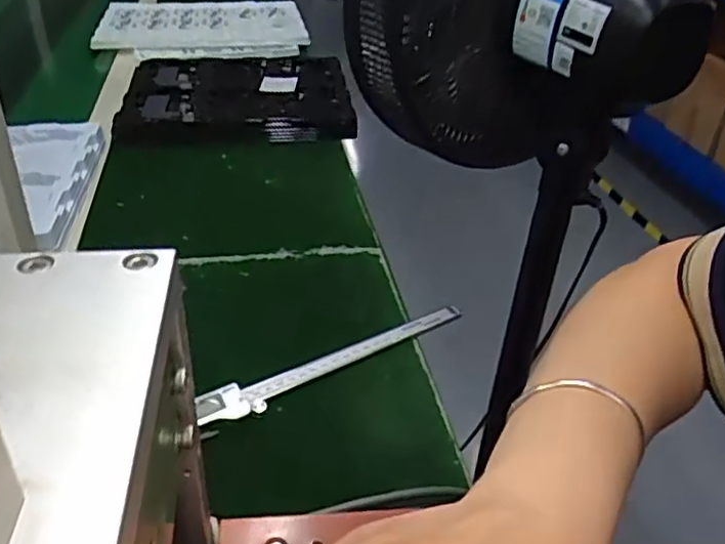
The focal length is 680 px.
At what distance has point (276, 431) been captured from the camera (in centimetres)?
46.3

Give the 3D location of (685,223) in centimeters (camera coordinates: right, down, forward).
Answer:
(112.1, -16.7, 241.5)

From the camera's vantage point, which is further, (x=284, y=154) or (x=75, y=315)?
(x=284, y=154)

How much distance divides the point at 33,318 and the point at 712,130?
245.1 centimetres

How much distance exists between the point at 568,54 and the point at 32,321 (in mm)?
505

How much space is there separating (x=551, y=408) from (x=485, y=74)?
368 millimetres

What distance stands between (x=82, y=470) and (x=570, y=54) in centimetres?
53.2

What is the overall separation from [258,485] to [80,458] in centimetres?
32.7

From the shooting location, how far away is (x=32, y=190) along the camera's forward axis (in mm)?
689

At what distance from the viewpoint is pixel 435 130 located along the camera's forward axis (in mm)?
650

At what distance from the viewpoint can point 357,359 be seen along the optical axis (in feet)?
1.74

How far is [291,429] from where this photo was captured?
1.526ft

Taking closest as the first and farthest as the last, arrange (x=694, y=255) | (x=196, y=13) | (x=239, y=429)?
(x=694, y=255), (x=239, y=429), (x=196, y=13)

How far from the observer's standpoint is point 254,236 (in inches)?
32.87

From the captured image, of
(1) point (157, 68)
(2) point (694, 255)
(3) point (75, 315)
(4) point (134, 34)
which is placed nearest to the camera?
(3) point (75, 315)

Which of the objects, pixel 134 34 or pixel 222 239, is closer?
pixel 222 239

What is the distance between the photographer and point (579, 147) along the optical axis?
2.137 ft

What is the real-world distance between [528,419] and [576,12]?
38.1 centimetres

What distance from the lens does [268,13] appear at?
1363 mm

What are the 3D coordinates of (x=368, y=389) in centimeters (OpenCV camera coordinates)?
(0.4, 8.8, 50.5)

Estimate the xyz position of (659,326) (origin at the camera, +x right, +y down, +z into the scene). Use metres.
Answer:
(0.150, 0.027, 0.350)

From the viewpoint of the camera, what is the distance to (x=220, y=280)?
616 millimetres

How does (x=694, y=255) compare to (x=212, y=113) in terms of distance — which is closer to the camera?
(x=694, y=255)
